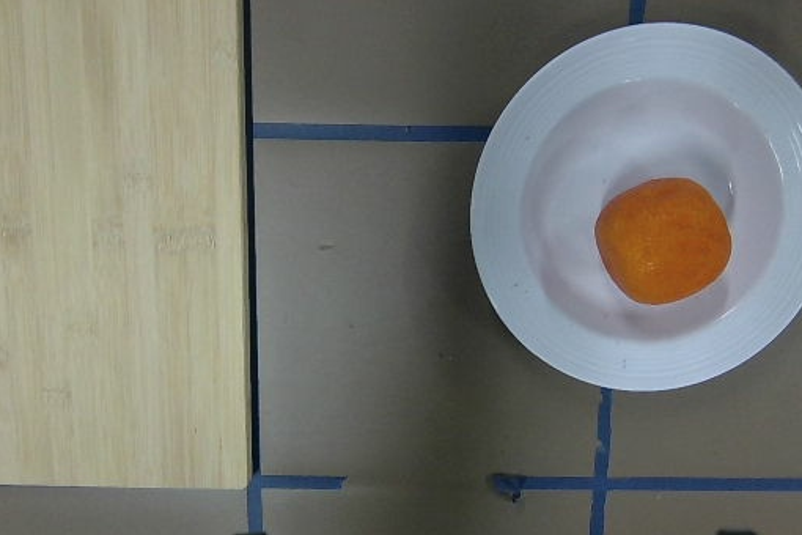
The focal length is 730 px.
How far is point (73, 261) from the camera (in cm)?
46.0
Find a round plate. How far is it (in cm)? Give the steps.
Location: (647, 101)
Edges: (653, 24), (653, 389)
Size in the image = 389 - 24 = 365 px
Real size ≈ 22.4 cm
Distance from the camera = focal length · real size / size in the image = 730 · 22.4 / 365 = 44.8 cm
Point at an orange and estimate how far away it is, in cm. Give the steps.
Location: (664, 239)
Edges: (606, 265), (723, 215)
Size in the image = √((723 - 606)² + (265 - 215)²) = 127 px
Real size ≈ 7.1 cm
Distance from the camera = focal length · real size / size in the image = 730 · 7.1 / 127 = 40.8 cm
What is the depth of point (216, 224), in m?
0.458
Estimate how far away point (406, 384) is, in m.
0.495
